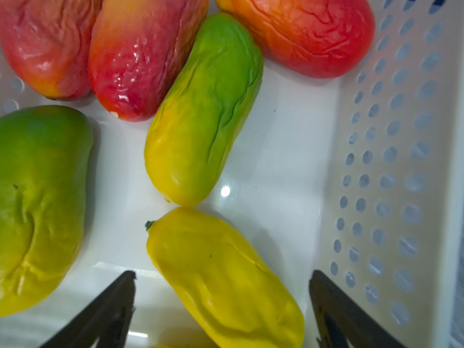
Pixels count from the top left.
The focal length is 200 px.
Prompt: Would a 10 millimeters advance of the TCP along its approach vector fall short of the white basket @ x=362, y=218?
1. Yes 2. No
Response: 1

Prompt: What's the left-right separation from the fingertips to the white basket @ x=362, y=218?
1. left: 85 millimeters 2. right: 85 millimeters
Response: 2

Prompt: In the gripper frame, how far must I translate up or down so I'm aligned with the white basket @ x=362, y=218 (millimetres)?
Response: Up: 10 millimeters

